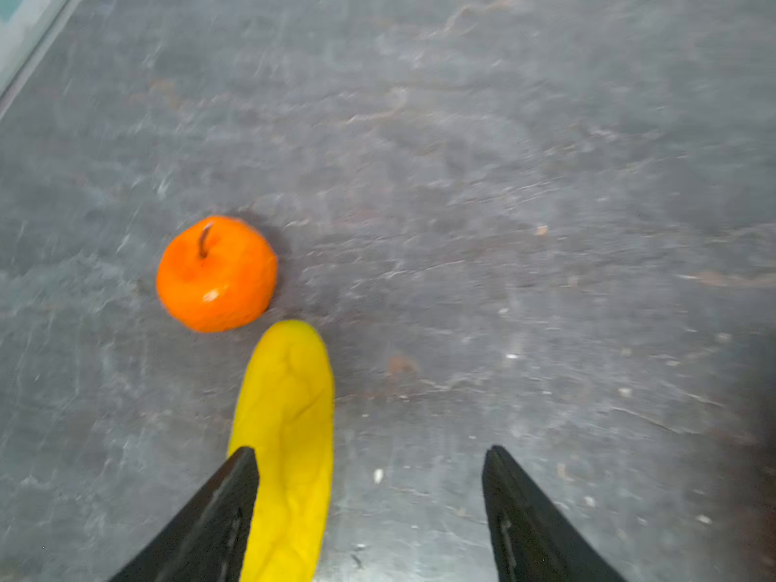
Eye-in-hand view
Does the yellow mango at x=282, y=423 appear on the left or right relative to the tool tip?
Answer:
Confirmed: left.
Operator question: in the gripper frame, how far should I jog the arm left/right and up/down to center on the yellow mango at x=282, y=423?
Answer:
Go 3.6 cm to the left and 3.1 cm down.
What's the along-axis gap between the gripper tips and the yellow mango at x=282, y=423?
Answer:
About 4.4 cm, forward only.
